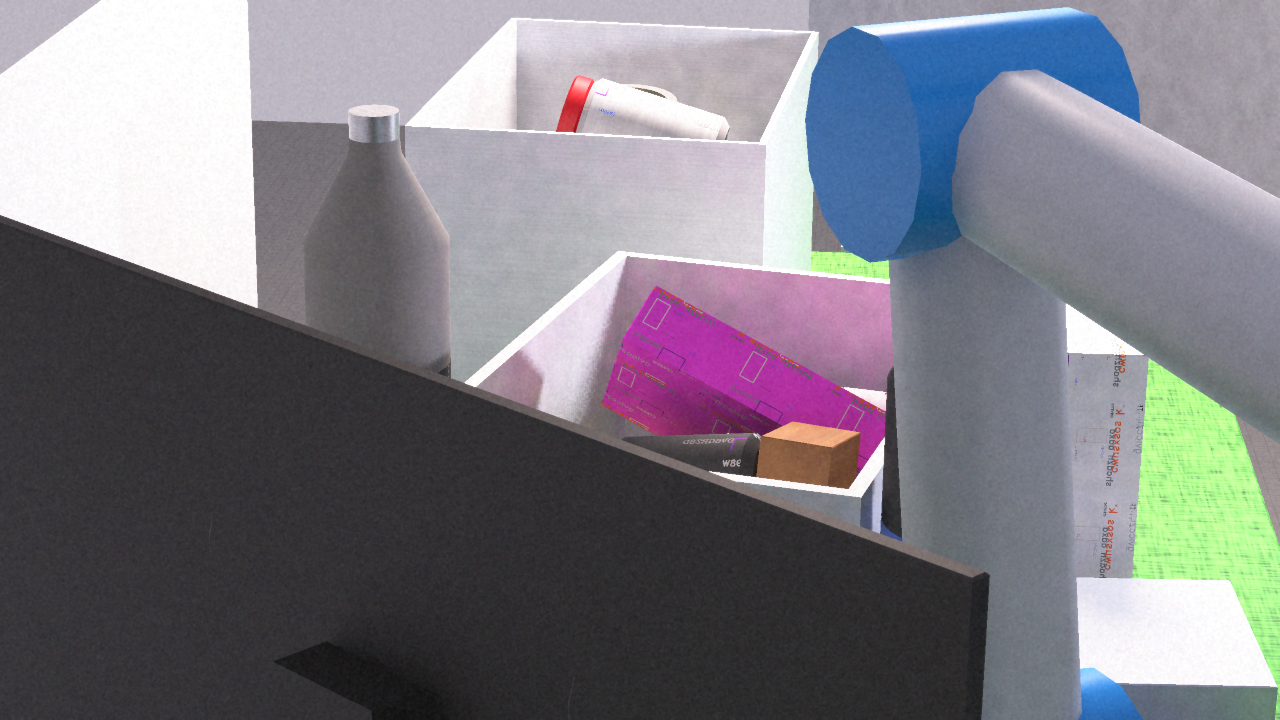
Measured from the camera, the closer of the point at (733, 314) and the block at (809, 455) is the block at (809, 455).
The distance from the camera to the point at (556, 311) minus the distance to the point at (1047, 267) comes out to 0.68 m.
In camera coordinates, the point at (871, 347) has a depth of 1.81 m.
The estimated depth of the point at (803, 222) from the camera is 2.26 m.
